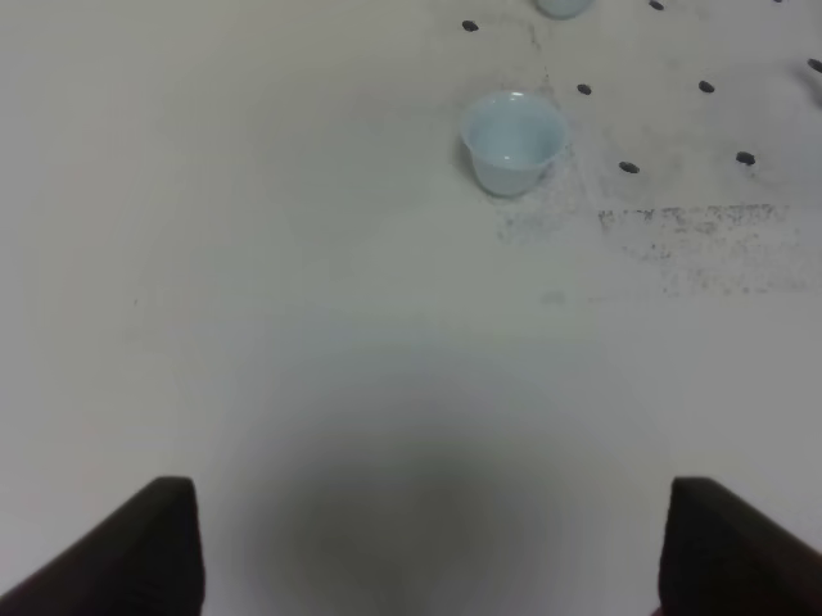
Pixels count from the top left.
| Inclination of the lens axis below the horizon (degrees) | 57 |
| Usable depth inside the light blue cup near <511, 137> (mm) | 31 |
